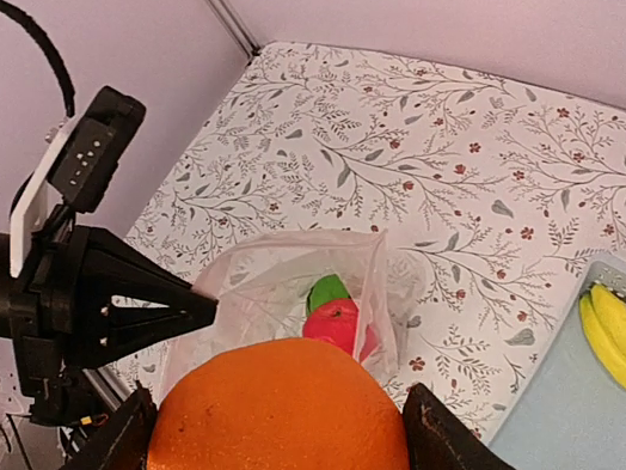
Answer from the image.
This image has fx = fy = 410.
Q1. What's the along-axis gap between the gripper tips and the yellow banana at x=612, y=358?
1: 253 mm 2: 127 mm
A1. 2

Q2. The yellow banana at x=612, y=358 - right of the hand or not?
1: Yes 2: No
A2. 1

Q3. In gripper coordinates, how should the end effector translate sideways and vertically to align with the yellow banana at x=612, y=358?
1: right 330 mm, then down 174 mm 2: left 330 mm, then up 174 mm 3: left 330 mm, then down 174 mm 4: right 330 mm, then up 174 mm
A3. 1

